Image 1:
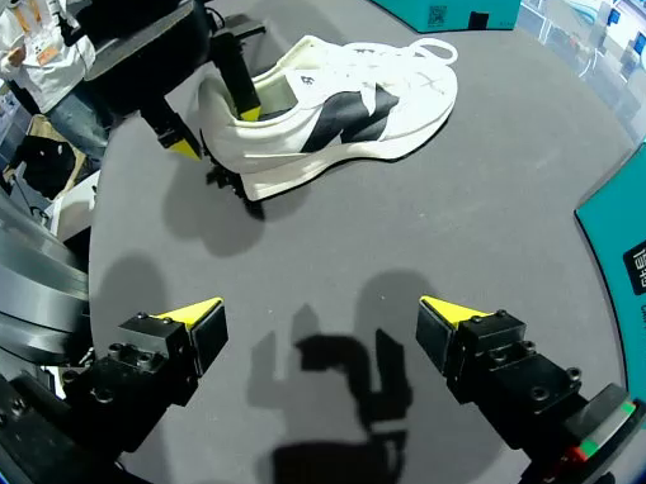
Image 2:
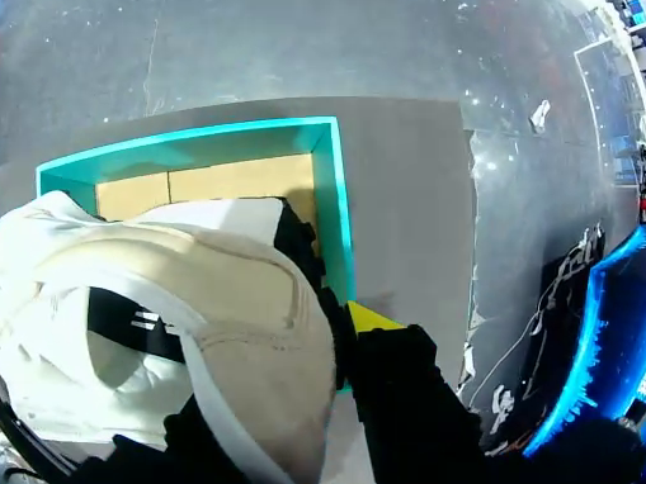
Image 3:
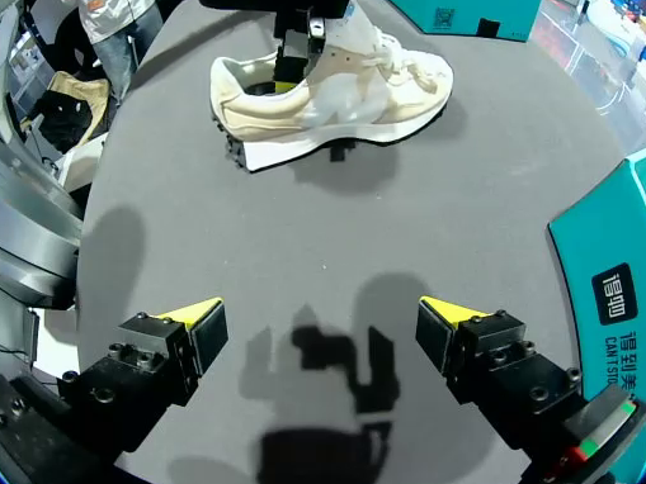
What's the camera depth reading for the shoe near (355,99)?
approx. 23.1 cm

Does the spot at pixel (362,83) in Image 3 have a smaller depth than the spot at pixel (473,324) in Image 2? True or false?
true

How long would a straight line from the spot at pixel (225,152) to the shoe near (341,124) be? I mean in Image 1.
approx. 10.7 cm

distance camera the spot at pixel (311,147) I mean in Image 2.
approx. 32.5 cm

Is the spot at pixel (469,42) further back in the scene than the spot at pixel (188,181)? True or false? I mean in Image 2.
true

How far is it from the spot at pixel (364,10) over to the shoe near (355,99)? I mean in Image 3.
approx. 39.2 cm

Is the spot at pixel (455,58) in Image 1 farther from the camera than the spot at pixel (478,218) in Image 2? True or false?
false

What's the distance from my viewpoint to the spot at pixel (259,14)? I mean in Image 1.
approx. 45.6 cm

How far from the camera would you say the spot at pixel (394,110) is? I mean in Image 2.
approx. 38.4 cm

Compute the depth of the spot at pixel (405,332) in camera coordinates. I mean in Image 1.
approx. 21.2 cm

